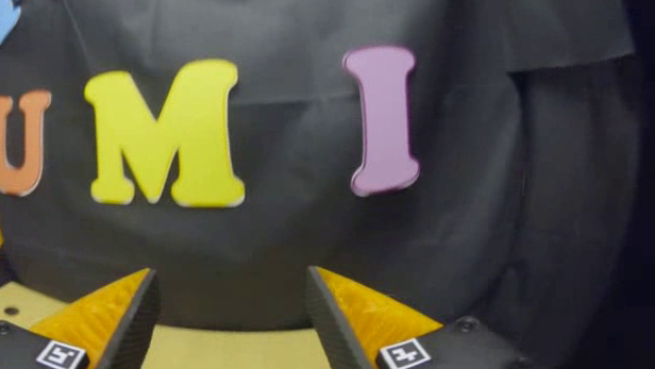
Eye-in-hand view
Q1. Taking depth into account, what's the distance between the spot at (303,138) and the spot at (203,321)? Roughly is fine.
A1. 557 mm

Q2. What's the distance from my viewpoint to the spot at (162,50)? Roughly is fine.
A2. 619 mm

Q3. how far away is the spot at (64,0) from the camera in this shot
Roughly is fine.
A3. 591 mm

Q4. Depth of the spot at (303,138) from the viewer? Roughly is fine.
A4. 655 mm

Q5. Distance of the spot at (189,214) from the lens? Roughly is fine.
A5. 668 mm

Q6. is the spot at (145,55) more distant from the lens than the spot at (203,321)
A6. nope

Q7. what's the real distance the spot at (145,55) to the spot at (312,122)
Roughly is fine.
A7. 415 mm

